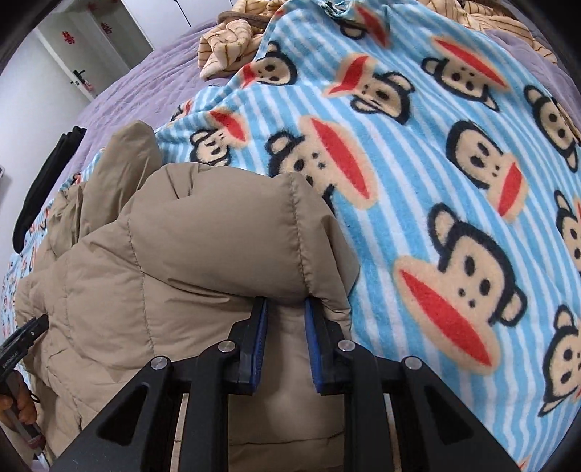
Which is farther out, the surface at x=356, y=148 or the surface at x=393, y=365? surface at x=356, y=148
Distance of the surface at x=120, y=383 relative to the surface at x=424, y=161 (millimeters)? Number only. 218
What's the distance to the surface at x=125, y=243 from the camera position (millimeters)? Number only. 107
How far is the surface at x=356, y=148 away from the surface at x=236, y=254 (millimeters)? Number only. 94
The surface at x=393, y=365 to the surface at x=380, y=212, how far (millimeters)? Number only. 74
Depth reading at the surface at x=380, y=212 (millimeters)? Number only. 108
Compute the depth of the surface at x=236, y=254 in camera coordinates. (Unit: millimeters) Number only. 94
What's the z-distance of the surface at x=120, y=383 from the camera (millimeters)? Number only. 83
